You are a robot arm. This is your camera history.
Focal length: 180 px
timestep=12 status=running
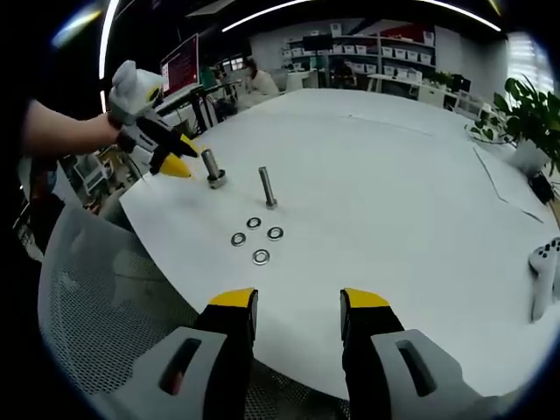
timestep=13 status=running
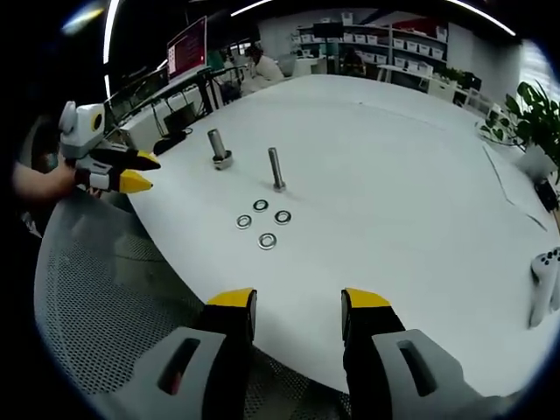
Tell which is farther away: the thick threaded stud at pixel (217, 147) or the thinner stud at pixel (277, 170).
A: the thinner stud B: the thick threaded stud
B: the thick threaded stud
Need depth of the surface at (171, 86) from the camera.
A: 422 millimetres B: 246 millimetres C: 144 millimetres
A: 422 millimetres
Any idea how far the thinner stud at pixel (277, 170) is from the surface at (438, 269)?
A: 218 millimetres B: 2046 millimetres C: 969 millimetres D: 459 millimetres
A: 218 millimetres
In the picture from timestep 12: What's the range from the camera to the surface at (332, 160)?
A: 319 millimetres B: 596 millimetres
A: 319 millimetres
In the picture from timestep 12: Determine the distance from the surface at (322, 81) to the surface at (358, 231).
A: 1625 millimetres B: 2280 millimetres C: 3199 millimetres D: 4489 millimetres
D: 4489 millimetres
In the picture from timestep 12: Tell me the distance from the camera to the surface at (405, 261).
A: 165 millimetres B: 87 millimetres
A: 165 millimetres
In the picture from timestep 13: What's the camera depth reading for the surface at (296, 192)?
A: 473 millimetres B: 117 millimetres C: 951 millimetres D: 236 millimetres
D: 236 millimetres
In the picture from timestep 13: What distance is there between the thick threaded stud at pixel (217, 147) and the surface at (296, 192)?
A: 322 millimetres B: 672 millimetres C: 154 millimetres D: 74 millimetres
C: 154 millimetres
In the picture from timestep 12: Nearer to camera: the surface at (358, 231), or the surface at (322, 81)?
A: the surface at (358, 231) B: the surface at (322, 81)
A: the surface at (358, 231)
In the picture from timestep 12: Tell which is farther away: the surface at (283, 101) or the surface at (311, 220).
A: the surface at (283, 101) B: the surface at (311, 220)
A: the surface at (283, 101)
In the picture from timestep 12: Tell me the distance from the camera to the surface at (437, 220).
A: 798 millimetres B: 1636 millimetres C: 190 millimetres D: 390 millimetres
C: 190 millimetres
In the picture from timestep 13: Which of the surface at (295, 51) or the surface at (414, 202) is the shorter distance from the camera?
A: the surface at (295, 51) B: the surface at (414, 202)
B: the surface at (414, 202)
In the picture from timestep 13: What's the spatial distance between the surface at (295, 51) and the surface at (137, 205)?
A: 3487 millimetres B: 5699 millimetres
B: 5699 millimetres
